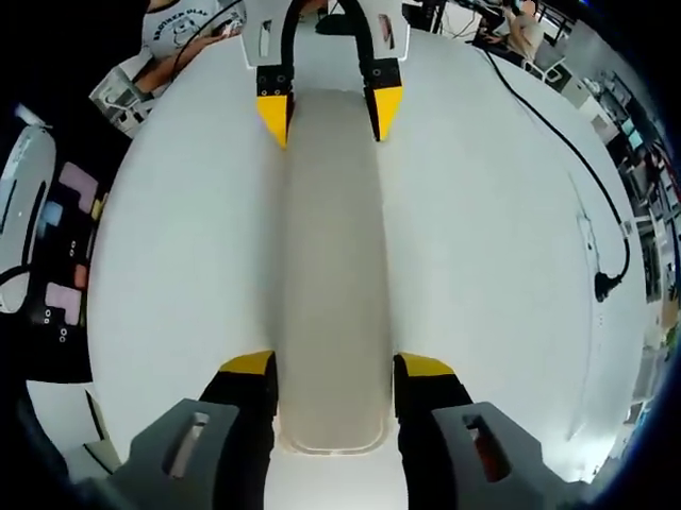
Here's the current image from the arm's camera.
1. So how far away from us is point (457, 164) in this picture?
157 mm.
2. How far is point (313, 116) from point (366, 384)?
167 mm.
3. So how far is point (457, 164) from point (347, 265)?
133 mm.
4. Does point (347, 265) appear deeper in the image than point (313, 116)? Write 1 for yes and 0 for no.
0
